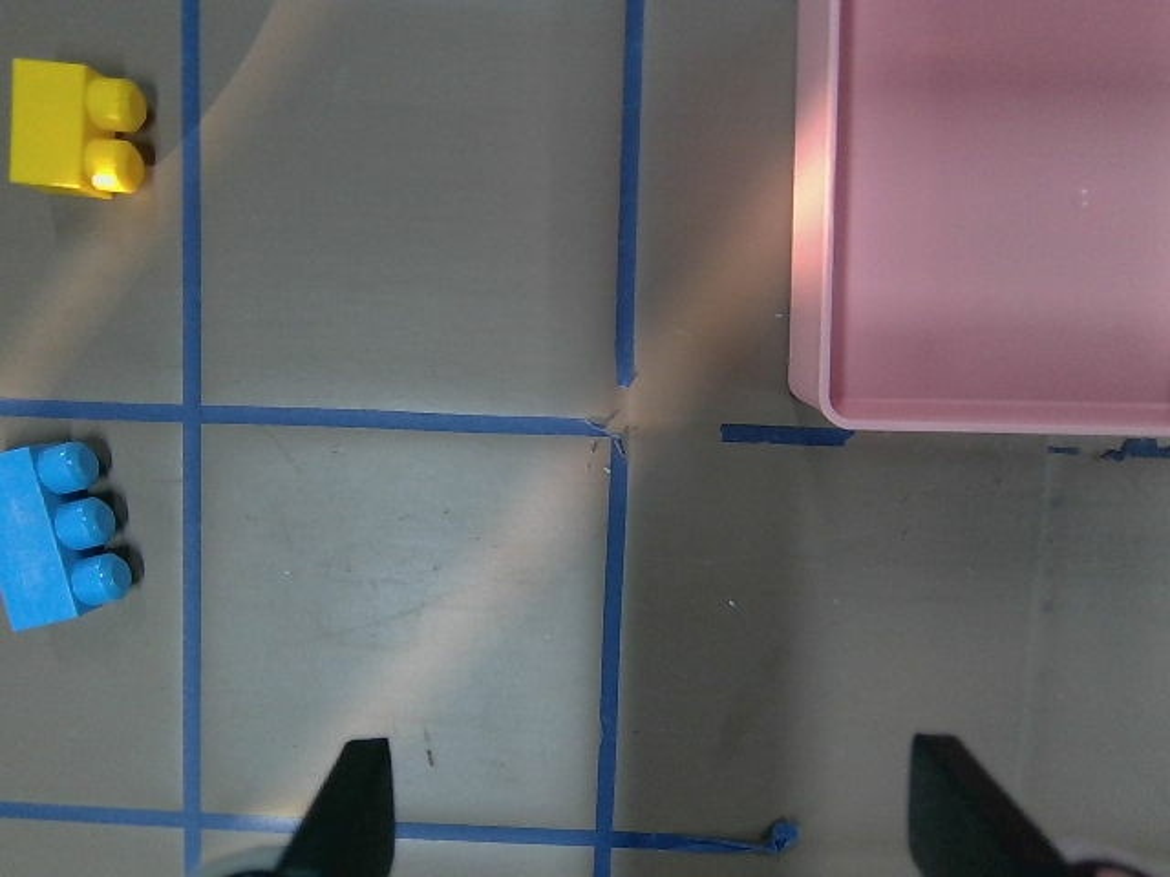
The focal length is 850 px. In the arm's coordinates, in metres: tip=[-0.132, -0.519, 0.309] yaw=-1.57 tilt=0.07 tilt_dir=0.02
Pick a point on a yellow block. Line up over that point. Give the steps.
Yellow block: pixel (70, 125)
Going straight down, the gripper lands at: (618, 520)
Gap right in the image ≈ -0.274 m
Gap up in the image ≈ 0.214 m
Image right, in the arm's axes = (cos(yaw), sin(yaw)) = (cos(-1.57), sin(-1.57)) = (0.001, -1.000)
Image up, in the arm's axes = (-sin(yaw), cos(yaw)) = (1.000, 0.001)
Move = gap right × image right + gap up × image up = -0.274 × (0.001, -1.000) + 0.214 × (1.000, 0.001) = (0.214, 0.274) m
Goal = tip + move = (-0.132, -0.519) + (0.214, 0.274) = (0.082, -0.245) m
Length of the move = √(0.214² + 0.274²) = 0.348 m
Lined up before the move (within 0.02 m)? 0.348 ≥ 0.02, so no
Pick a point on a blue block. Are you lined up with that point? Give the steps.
Blue block: pixel (55, 534)
Going straight down, the gripper lands at: (618, 520)
Gap right in the image ≈ -0.300 m
Gap up in the image ≈ 0.003 m
Image right, in the arm's axes = (cos(yaw), sin(yaw)) = (cos(-1.57), sin(-1.57)) = (0.001, -1.000)
Image up, in the arm's axes = (-sin(yaw), cos(yaw)) = (1.000, 0.001)
Move = gap right × image right + gap up × image up = -0.300 × (0.001, -1.000) + 0.003 × (1.000, 0.001) = (0.003, 0.300) m
Goal = tip + move = (-0.132, -0.519) + (0.003, 0.300) = (-0.129, -0.219) m
Length of the move = √(0.003² + 0.300²) = 0.300 m
Lined up (within 0.02 m)? 0.300 ≥ 0.02, so no
